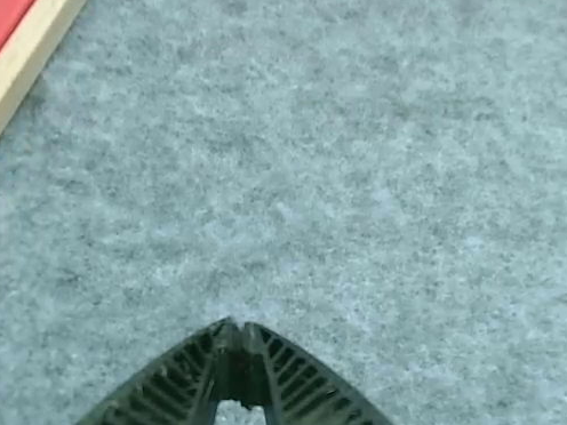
From where this photo was taken, how far away is pixel (x=141, y=398)? Reply in plain English.
Answer: Looking through the camera, pixel (x=141, y=398) is about 93 millimeters away.
From where this photo was taken, how far away is pixel (x=516, y=323)? Reply in plain English.
Answer: Looking through the camera, pixel (x=516, y=323) is about 152 millimeters away.
From where this photo was taken, how far away is pixel (x=469, y=138)? Reply in plain English.
Answer: Looking through the camera, pixel (x=469, y=138) is about 174 millimeters away.
